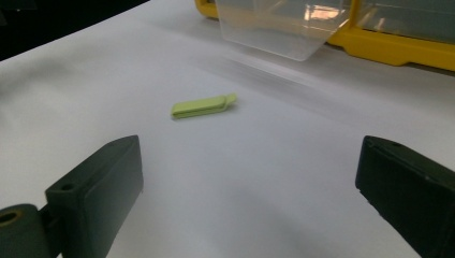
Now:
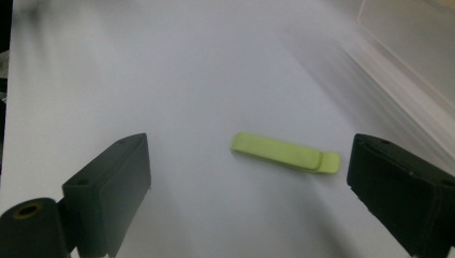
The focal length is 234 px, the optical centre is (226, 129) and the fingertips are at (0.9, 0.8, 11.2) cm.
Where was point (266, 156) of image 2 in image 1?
[194, 108]
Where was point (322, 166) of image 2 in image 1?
[227, 101]
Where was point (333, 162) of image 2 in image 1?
[232, 97]
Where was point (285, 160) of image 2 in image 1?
[205, 106]
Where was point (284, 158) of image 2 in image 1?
[204, 105]
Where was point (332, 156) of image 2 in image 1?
[231, 95]
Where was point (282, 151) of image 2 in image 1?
[202, 103]
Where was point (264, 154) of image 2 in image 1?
[192, 107]
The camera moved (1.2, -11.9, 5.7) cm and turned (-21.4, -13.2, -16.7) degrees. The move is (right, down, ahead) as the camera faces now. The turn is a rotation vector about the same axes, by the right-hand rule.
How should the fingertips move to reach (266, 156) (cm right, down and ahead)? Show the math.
In image 1: (194, 108)
Lens distortion: small
Corrected for the turn = (194, 108) rotated by (21.4, 13.2, 16.7) degrees = (270, 12)
Parallax in y = 12 - 156 = -144 px
Pixels from centre = 12 - 129 = -117 px
Depth = (focal length * move down - pixels from centre * move ahead) / parallax = (234 * (-11.9) - (-117) * 5.7) / (-144) = (-2784.6 - (-666.9)) / (-144) = -2117.7 / (-144) = 14.7 cm
Right of the camera = (x - centre x) * depth / focal length = (266 - 226) * 14.7 / 234 = 2.5 cm
Down from the camera = (y - centre y) * depth / focal length = (156 - 129) * 14.7 / 234 = 1.7 cm
Offset = (right, down, depth) - fingertips = (2.5, 1.7, 14.7) - (0.9, 0.8, 11.2) = (1.6, 0.9, 3.5) cm
Would closing now pinch that exact spot? no
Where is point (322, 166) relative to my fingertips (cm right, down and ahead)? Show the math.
In image 1: (227, 101)
Lens distortion: small
Corrected for the turn = (227, 101) rotated by (21.4, 13.2, 16.7) degrees = (309, 12)
Parallax in y = 12 - 166 = -154 px
Pixels from centre = 12 - 129 = -117 px
Depth = (focal length * move down - pixels from centre * move ahead) / parallax = (234 * (-11.9) - (-117) * 5.7) / (-154) = (-2784.6 - (-666.9)) / (-154) = -2117.7 / (-154) = 13.8 cm
Right of the camera = (x - centre x) * depth / focal length = (322 - 226) * 13.8 / 234 = 5.7 cm
Down from the camera = (y - centre y) * depth / focal length = (166 - 129) * 13.8 / 234 = 2.2 cm
Offset = (right, down, depth) - fingertips = (5.7, 2.2, 13.8) - (0.9, 0.8, 11.2) = (4.8, 1.4, 2.6) cm
Would closing now pinch that exact spot? no
